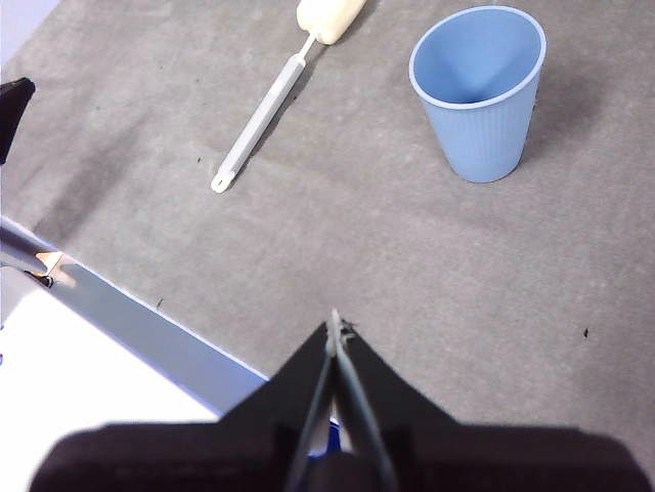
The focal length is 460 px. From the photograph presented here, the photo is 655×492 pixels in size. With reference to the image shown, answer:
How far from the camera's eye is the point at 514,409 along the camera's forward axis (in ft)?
0.971

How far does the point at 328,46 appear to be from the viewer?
498 mm

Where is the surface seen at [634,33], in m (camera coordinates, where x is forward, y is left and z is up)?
(0.384, -0.249, 0.176)

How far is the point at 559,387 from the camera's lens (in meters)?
0.293

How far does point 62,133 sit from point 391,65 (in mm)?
422

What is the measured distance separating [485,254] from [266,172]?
0.221m

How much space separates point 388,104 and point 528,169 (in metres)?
0.146

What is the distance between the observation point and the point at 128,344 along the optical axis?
418mm

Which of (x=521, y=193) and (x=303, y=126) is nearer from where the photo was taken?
(x=521, y=193)

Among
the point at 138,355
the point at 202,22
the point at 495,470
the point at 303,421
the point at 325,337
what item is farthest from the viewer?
the point at 202,22

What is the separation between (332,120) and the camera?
451 mm

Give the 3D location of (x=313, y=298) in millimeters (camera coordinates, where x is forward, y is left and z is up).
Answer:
(375, 18, -44)

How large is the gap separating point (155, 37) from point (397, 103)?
372 millimetres

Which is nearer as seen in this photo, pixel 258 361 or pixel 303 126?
pixel 258 361

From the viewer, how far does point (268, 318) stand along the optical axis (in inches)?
15.00

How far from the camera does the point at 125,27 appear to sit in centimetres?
64.7

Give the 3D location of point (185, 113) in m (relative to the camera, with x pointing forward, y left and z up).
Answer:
(0.526, 0.170, 0.149)

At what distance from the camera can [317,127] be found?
0.453 metres

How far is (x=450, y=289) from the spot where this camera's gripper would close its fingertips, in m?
0.226

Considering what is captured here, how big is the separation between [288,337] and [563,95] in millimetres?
298

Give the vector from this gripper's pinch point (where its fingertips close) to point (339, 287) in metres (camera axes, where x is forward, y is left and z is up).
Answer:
(0.238, -0.003, -0.009)

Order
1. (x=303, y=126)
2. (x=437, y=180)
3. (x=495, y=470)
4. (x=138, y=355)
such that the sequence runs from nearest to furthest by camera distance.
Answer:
(x=495, y=470)
(x=437, y=180)
(x=138, y=355)
(x=303, y=126)

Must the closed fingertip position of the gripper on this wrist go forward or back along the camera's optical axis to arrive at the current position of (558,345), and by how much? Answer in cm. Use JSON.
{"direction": "forward", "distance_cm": 17.0}

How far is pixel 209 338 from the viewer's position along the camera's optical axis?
39.0 cm

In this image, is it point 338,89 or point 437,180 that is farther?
point 338,89

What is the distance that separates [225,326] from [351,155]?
0.620 feet

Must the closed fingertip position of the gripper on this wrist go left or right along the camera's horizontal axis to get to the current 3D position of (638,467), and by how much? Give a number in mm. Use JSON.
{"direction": "right", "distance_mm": 36}
